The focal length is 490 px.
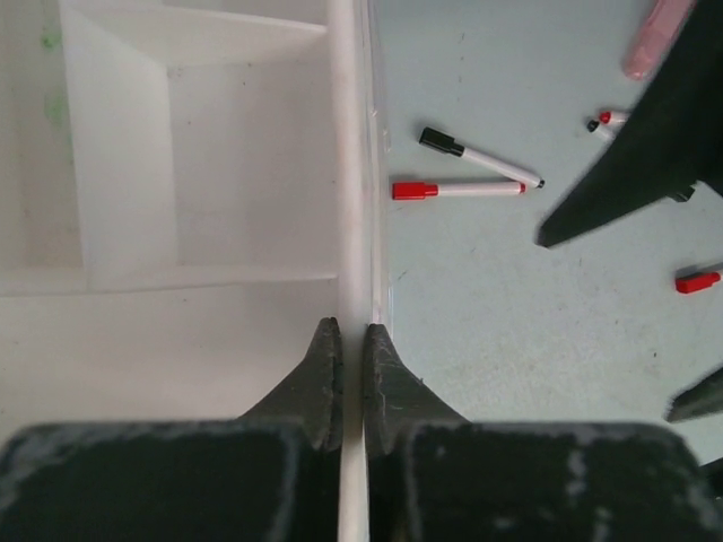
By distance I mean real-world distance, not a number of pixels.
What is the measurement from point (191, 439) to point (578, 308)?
0.419m

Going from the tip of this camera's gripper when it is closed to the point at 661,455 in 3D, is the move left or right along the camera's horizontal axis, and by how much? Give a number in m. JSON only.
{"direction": "right", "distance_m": 0.020}

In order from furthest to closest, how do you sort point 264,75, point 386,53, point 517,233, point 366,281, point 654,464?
point 517,233
point 386,53
point 264,75
point 366,281
point 654,464

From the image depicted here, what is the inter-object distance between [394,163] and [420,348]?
0.149m

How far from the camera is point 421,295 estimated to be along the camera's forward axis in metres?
0.388

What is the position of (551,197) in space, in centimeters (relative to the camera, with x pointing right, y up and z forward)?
(15.4, 6.0, 39.0)

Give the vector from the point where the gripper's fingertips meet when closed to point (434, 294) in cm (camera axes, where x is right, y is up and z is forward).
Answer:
(5.9, 0.0, 24.0)

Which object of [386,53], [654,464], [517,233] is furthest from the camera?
[517,233]

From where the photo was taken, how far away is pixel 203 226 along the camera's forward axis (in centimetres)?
31.1

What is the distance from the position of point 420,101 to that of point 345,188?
0.842ft

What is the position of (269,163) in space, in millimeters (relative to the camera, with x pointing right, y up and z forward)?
(-57, 67, 304)

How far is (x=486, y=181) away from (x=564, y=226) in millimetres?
201

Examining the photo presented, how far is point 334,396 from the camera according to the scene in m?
0.090

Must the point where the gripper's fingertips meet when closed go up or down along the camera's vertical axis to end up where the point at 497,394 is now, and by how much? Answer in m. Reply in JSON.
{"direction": "down", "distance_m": 0.086}

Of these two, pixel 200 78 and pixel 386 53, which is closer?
pixel 200 78

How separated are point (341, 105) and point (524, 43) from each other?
290mm

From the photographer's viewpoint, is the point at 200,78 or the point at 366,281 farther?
the point at 200,78

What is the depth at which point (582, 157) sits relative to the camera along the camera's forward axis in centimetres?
38.8

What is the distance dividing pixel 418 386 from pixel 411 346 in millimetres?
305

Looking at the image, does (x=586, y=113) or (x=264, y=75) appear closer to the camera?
(x=264, y=75)

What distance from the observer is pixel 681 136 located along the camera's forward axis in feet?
0.573

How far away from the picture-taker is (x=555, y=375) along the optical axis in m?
0.409

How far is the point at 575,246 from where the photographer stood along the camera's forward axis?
1.302 feet

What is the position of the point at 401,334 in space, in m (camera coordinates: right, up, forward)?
(0.032, -0.051, 0.391)

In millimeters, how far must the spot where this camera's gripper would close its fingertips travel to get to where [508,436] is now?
117

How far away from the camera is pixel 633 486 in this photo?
0.030 metres

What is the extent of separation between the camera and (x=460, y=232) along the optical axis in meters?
0.385
